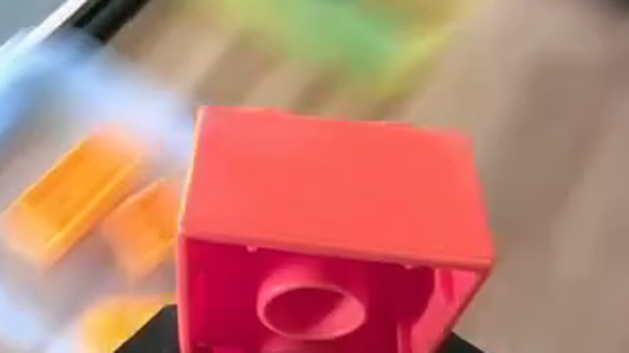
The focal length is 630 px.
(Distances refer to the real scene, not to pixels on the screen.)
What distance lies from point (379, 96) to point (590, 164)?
5.56 inches

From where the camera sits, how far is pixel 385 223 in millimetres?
66

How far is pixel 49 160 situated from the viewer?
340 mm

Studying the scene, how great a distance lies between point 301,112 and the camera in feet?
1.329

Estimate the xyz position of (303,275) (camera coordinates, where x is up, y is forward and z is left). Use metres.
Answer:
(-0.011, 0.069, 0.001)

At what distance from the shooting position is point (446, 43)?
46.6 cm

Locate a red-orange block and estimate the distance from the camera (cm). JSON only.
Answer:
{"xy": [323, 270], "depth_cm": 6.9}

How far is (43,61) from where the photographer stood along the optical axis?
311 mm

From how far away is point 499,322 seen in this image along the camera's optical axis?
1.156 feet

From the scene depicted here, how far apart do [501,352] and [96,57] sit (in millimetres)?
294

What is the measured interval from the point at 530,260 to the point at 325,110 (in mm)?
151

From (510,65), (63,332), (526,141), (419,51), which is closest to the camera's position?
(63,332)

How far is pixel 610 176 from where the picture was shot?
42.9cm

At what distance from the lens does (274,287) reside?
7.0 centimetres

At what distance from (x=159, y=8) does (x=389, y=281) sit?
15.44 inches

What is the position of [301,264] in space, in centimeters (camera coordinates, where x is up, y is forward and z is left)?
(-0.9, 6.8, 0.2)

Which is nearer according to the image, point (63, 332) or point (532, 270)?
point (63, 332)

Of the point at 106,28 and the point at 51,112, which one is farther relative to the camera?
the point at 106,28
